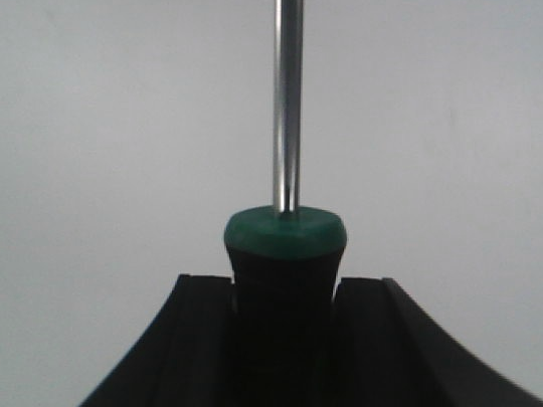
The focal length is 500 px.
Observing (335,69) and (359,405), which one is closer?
(359,405)

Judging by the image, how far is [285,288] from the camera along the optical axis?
95 mm

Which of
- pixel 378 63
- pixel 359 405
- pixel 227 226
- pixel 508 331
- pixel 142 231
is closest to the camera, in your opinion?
pixel 359 405

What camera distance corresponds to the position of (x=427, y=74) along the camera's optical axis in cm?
38.6

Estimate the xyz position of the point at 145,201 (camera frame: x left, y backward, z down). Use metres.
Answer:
(0.092, -0.368, -0.002)

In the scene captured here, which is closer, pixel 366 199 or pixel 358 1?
pixel 366 199

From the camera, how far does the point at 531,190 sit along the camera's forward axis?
0.355 metres

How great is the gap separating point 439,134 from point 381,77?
64 mm

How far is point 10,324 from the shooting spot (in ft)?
1.139

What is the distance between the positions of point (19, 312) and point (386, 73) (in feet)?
1.040

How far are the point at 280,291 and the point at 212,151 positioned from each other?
29.2 centimetres

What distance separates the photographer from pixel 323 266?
94 millimetres

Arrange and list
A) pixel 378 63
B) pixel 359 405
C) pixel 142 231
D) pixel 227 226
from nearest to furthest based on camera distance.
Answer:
pixel 359 405, pixel 227 226, pixel 142 231, pixel 378 63

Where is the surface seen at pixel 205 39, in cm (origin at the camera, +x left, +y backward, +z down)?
(5.4, -40.6, -13.5)

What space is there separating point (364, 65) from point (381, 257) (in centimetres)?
15.4

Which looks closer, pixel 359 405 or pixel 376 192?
pixel 359 405

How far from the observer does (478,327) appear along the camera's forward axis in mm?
330

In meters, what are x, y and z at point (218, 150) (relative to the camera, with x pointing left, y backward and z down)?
(0.040, -0.377, -0.041)

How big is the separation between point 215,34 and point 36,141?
0.162 metres

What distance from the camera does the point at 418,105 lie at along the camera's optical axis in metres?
0.379

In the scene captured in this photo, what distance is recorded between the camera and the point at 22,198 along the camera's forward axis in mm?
374

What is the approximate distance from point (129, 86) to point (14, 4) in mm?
132

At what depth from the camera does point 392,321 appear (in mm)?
93
